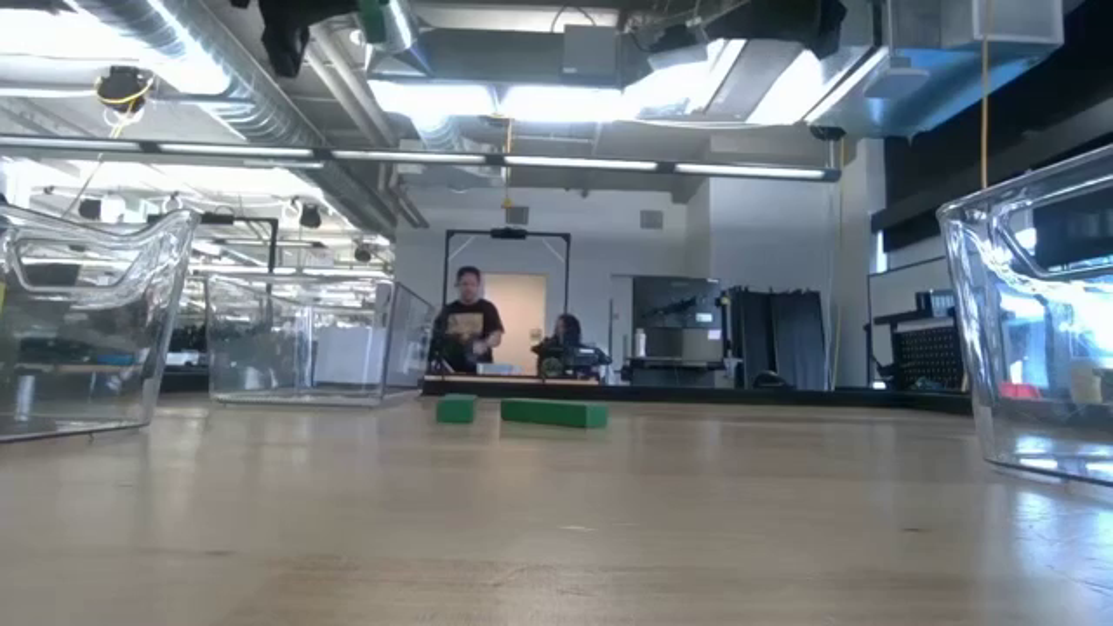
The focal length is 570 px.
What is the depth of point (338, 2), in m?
0.414
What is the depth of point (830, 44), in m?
0.424
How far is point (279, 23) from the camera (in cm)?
42.9
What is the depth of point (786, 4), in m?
0.410
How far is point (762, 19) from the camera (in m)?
0.409
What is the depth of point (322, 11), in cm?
41.7
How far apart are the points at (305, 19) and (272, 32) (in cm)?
4.4
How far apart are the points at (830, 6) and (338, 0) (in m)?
0.359
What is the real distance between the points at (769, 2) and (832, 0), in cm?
4.4
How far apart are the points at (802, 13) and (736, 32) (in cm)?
4.6
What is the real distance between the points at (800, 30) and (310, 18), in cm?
35.8
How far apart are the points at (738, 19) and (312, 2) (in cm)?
30.9
